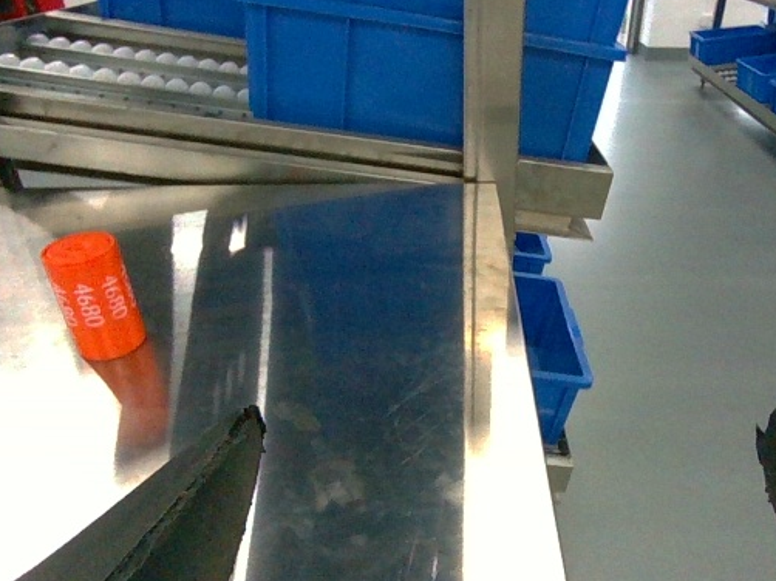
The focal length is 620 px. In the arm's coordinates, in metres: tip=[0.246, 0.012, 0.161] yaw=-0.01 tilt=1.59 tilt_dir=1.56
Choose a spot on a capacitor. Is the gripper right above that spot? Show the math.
Capacitor: pixel (95, 294)
Going straight down, the gripper lands: below the image
Error right in the image ≈ -0.260 m
Error up in the image ≈ 0.285 m
Image right, in the arm's axes = (cos(yaw), sin(yaw)) = (cos(-0.01), sin(-0.01)) = (1.000, -0.010)
Image up, in the arm's axes = (-sin(yaw), cos(yaw)) = (0.010, 1.000)
Move = error right × image right + error up × image up = -0.260 × (1.000, -0.010) + 0.285 × (0.010, 1.000) = (-0.257, 0.288) m
Goal = tip + move = (0.246, 0.012) + (-0.257, 0.288) = (-0.011, 0.300) m
Length of the move = √((-0.257)² + 0.288²) = 0.386 m
Lined up (within 0.02 m)? 0.386 ≥ 0.02, so no
